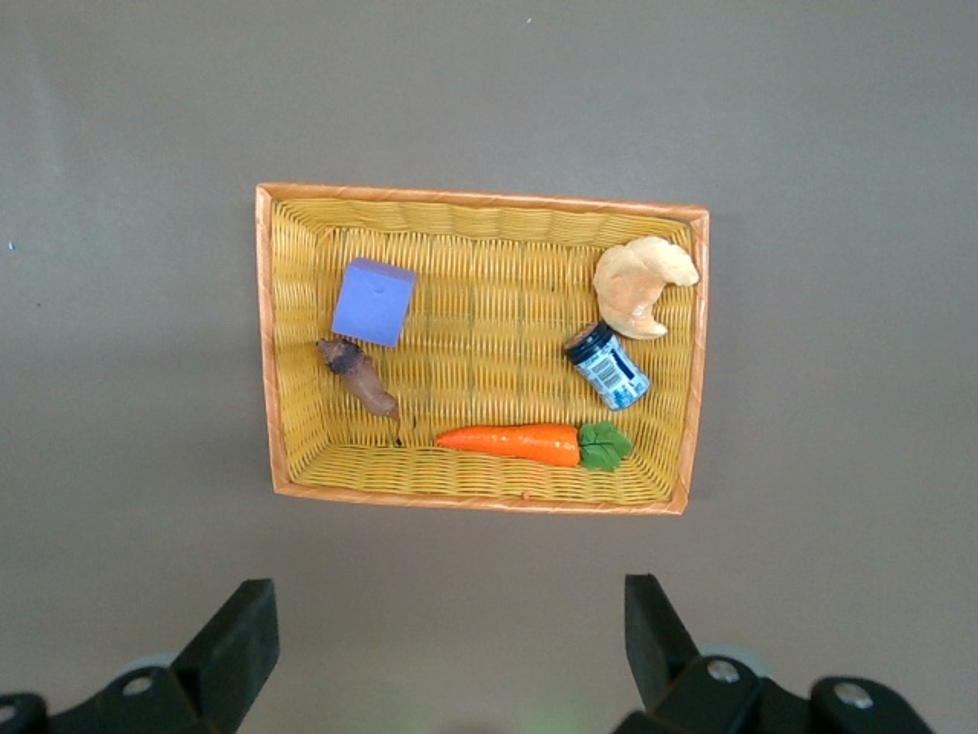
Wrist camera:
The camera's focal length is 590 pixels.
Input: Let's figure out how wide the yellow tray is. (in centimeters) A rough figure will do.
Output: 28 cm.
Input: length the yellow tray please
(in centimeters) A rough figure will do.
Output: 40 cm.
